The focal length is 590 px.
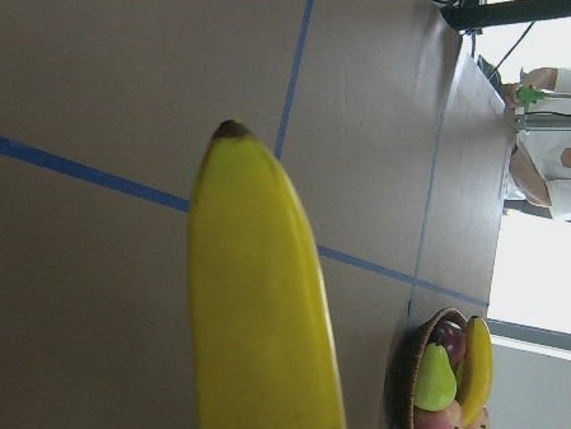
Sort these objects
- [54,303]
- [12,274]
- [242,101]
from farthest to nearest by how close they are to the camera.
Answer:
[242,101] > [54,303] > [12,274]

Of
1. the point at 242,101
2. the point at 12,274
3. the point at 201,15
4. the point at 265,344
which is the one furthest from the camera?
the point at 242,101

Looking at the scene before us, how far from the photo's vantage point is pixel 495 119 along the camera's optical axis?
1148 mm

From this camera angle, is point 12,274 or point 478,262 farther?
point 478,262

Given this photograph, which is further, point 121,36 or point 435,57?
point 435,57

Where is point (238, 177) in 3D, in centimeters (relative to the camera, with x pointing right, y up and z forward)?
(-1.2, 0.9, 14.5)

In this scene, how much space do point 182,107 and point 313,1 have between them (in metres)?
0.224

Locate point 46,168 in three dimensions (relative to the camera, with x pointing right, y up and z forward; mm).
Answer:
(-157, 30, 381)

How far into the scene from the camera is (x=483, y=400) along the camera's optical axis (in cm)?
92.7

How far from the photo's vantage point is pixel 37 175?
0.376 meters

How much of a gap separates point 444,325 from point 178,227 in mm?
550

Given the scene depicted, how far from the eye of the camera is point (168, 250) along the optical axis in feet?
1.573

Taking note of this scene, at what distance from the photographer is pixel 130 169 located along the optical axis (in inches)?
17.26

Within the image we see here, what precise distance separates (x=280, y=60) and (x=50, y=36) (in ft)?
0.833

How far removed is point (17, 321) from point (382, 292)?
537 mm

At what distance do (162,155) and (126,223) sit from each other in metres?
0.062

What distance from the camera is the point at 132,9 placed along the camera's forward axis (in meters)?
0.424

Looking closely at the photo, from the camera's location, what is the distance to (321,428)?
5.24 inches

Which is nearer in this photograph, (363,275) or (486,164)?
(363,275)

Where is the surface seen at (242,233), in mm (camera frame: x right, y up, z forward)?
(-10, -5, 141)

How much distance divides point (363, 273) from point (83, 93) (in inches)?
18.35

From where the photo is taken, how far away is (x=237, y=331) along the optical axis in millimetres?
136

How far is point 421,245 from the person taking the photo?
0.912m
